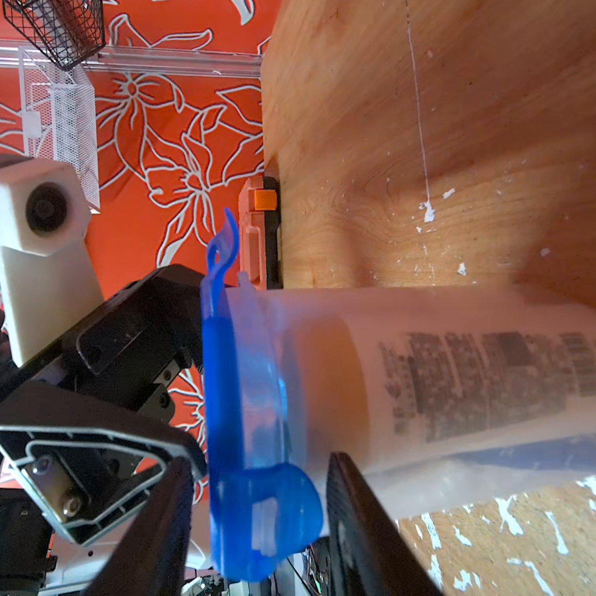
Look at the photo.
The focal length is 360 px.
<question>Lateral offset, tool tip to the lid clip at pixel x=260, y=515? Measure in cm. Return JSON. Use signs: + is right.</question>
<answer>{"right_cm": -0.1}</answer>
